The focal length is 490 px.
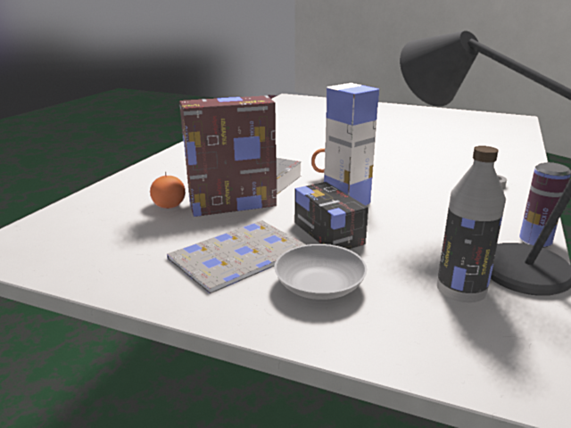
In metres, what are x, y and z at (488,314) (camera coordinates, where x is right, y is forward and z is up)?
(0.268, 0.637, -0.133)

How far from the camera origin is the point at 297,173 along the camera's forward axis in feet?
3.550

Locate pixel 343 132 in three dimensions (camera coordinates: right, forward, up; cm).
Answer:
(10.5, 87.8, 14.7)

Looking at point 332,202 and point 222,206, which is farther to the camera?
point 222,206

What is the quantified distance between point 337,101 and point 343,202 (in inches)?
7.73

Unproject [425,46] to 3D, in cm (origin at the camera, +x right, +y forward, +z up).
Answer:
(21.6, 74.9, 25.9)

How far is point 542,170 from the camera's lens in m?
0.750

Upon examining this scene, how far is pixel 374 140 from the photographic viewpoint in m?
0.905

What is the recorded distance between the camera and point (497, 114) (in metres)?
1.620

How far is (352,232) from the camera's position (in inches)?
30.95

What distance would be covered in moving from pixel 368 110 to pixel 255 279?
1.215 ft

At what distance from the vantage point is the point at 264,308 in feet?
2.152

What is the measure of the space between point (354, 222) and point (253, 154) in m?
0.238

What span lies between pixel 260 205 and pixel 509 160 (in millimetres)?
663

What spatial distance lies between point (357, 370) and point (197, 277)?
0.902 ft

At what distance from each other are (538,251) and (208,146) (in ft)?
1.830

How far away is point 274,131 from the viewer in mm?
889

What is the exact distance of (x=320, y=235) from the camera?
0.807m

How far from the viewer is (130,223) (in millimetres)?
890
